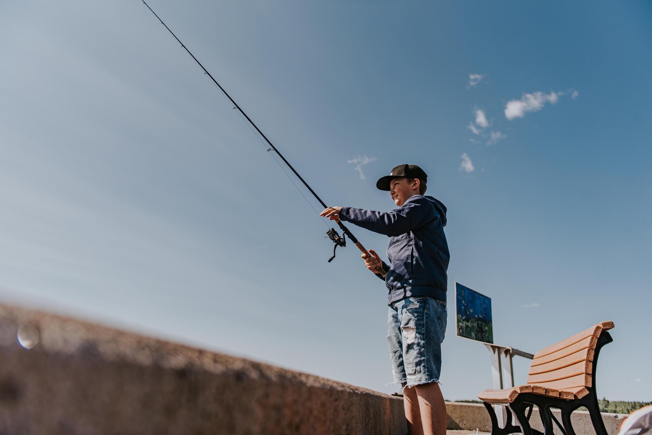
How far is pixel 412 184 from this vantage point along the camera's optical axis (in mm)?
2984

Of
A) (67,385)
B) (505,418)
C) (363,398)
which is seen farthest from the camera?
(505,418)

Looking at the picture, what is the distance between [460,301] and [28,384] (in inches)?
306

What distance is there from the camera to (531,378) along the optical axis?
371 centimetres

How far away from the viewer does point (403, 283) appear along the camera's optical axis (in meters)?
2.41

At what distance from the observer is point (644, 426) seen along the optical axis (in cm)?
115

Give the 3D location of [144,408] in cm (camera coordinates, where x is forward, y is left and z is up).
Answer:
(49, 22, -23)

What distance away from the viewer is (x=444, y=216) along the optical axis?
9.61 feet

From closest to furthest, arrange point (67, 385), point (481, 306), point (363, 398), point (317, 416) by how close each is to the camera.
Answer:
point (67, 385) < point (317, 416) < point (363, 398) < point (481, 306)

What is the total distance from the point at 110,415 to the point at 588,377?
261cm

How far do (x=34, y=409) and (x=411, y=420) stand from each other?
93.2 inches

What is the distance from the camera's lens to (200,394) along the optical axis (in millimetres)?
571

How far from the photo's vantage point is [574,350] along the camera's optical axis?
8.58 feet

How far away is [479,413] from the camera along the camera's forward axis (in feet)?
18.8

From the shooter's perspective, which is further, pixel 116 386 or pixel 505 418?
pixel 505 418

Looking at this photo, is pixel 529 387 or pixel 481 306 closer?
pixel 529 387

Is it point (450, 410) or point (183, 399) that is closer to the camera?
point (183, 399)

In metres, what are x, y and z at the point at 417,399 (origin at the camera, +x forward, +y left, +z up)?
(2.41, -0.54, -1.09)

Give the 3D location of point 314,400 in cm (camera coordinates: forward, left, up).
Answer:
(94, 3, -43)

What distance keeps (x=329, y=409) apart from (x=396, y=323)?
152cm

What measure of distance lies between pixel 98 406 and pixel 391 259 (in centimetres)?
231

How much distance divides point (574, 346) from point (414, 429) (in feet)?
4.01

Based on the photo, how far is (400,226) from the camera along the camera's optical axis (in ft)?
8.12
